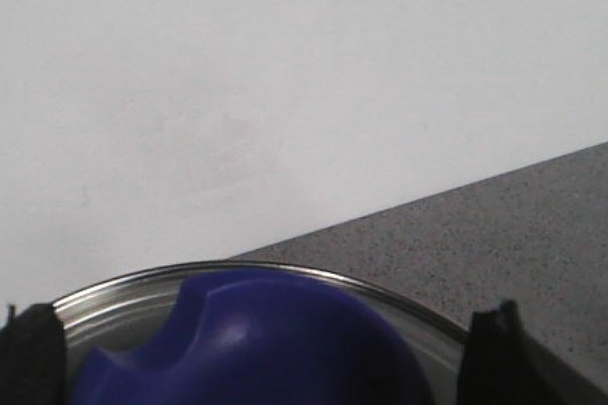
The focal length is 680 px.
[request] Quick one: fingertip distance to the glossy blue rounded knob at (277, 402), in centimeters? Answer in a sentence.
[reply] From the end effector fingertips to the glossy blue rounded knob at (277, 402) it is 1.0 cm.
